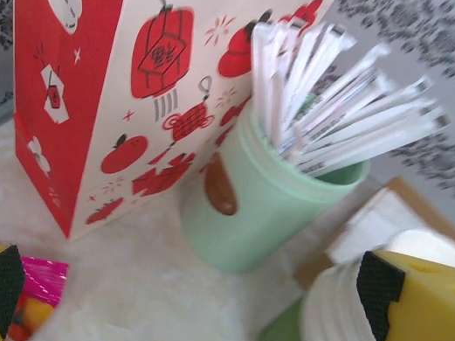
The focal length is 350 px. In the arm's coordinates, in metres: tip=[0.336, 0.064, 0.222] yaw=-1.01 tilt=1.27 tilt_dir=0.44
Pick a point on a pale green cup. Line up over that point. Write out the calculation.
Pale green cup: at (255, 198)
Going straight down, the gripper lands: below the image
Error right in the image ≈ 0.091 m
Error up in the image ≈ 0.111 m
Image right, in the arm's axes = (cos(yaw), sin(yaw)) = (cos(-1.01), sin(-1.01)) = (0.532, -0.847)
Image up, in the arm's axes = (-sin(yaw), cos(yaw)) = (0.847, 0.532)
Move = error right * image right + error up * image up = 0.091 * (0.532, -0.847) + 0.111 * (0.847, 0.532) = (0.142, -0.018) m
Goal = tip + move = (0.336, 0.064) + (0.142, -0.018) = (0.478, 0.046) m
Distance to move = sqrt(0.142^2 + (-0.018)^2) = 0.143 m
Lined up before the move (within 0.02 m)? 0.143 >= 0.02, so no
